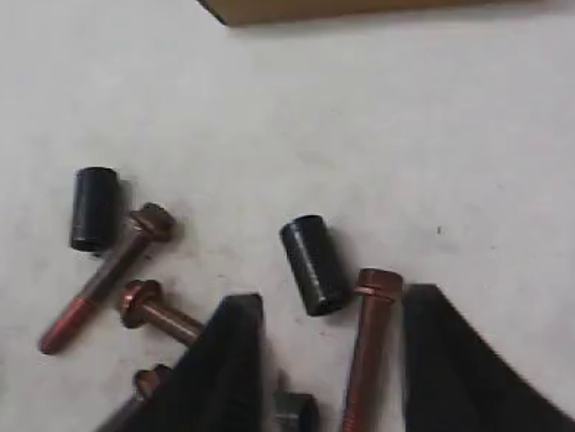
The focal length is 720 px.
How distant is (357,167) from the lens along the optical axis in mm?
232

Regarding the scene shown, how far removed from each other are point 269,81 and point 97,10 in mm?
84

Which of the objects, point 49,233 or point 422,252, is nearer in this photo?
point 422,252

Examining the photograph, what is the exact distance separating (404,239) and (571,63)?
7.5 cm

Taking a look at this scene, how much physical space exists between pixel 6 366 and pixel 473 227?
168mm

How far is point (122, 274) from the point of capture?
0.26 metres

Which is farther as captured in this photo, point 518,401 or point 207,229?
point 207,229

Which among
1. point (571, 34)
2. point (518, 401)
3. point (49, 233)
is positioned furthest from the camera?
point (49, 233)

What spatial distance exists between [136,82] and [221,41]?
0.118ft

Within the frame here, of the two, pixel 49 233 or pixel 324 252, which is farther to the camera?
pixel 49 233

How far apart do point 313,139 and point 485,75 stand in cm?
6.0

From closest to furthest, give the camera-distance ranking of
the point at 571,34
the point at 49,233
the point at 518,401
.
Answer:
the point at 518,401
the point at 571,34
the point at 49,233

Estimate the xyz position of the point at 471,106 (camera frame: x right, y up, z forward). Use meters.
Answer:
(0.058, 0.035, 0.223)

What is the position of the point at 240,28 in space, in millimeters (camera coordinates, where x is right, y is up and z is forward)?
(-17, 69, 259)

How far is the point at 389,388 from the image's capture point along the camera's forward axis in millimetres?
217

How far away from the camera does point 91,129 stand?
10.69 inches

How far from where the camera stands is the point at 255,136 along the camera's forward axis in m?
0.25

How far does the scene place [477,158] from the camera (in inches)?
8.63

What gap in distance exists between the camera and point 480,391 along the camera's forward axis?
91 millimetres

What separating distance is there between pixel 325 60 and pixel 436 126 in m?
0.05

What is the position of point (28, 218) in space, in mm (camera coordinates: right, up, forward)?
(-95, -1, 273)

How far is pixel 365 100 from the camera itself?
0.24m

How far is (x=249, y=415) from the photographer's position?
0.406 ft
